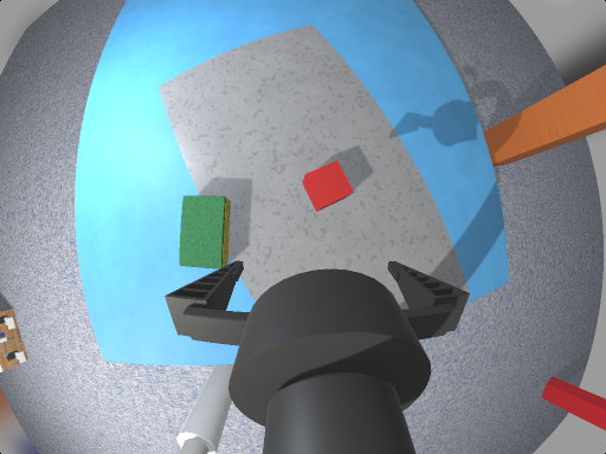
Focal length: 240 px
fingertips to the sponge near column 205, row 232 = 21.9 cm.
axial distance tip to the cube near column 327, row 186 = 18.3 cm.
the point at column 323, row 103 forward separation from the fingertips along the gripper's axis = 29.2 cm.
